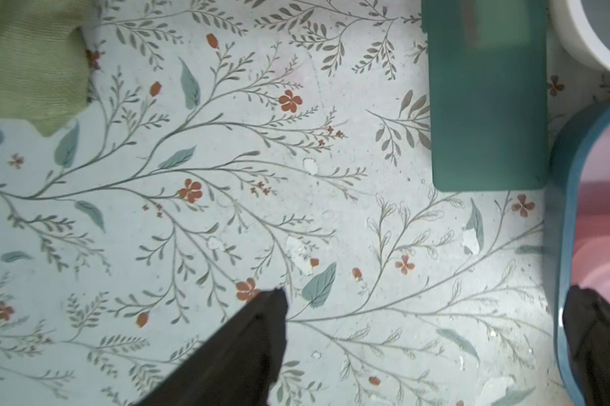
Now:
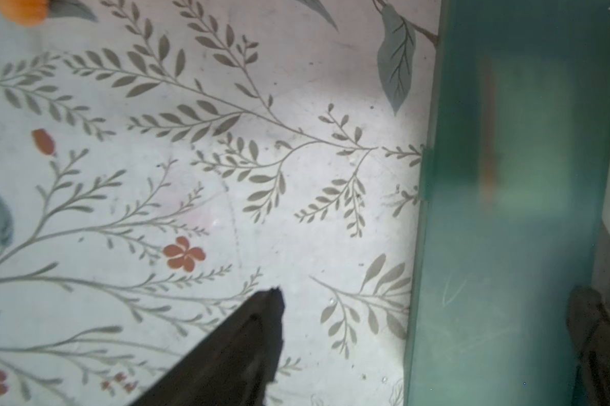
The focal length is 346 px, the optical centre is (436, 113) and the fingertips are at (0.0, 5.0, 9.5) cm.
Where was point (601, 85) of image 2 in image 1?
out of view
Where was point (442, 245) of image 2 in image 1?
[442, 79]
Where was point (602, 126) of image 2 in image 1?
out of view
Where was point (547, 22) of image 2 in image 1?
out of view
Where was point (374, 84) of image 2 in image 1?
out of view
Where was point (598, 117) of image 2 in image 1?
out of view
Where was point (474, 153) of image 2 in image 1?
[457, 11]
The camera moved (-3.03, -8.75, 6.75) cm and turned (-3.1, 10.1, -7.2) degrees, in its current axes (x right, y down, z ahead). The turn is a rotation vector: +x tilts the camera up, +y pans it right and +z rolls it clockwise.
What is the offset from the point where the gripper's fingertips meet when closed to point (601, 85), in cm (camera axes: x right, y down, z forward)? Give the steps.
Match in image 1: out of view, so can't triangulate
Depth ≈ 12.9 cm
Right of the camera = (x − centre x) × depth ÷ focal length = (601 − 436) × 12.9 ÷ 346 = 6.2 cm
Down from the camera = (y − centre y) × depth ÷ focal length = (85 − 113) × 12.9 ÷ 346 = -1.0 cm
From the fingertips = (right, down, depth) − fingertips = (6.2, -1.0, 12.9) − (0.0, 5.0, 9.5) = (6.2, -6.0, 3.4) cm
Between the fingers? no
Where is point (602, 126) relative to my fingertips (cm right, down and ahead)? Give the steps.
Match in image 1: out of view, so can't triangulate
Depth ≈ 13.1 cm
Right of the camera = (x − centre x) × depth ÷ focal length = (602 − 436) × 13.1 ÷ 346 = 6.3 cm
Down from the camera = (y − centre y) × depth ÷ focal length = (126 − 113) × 13.1 ÷ 346 = 0.5 cm
From the fingertips = (right, down, depth) − fingertips = (6.3, 0.5, 13.1) − (0.0, 5.0, 9.5) = (6.3, -4.5, 3.6) cm
Between the fingers? no
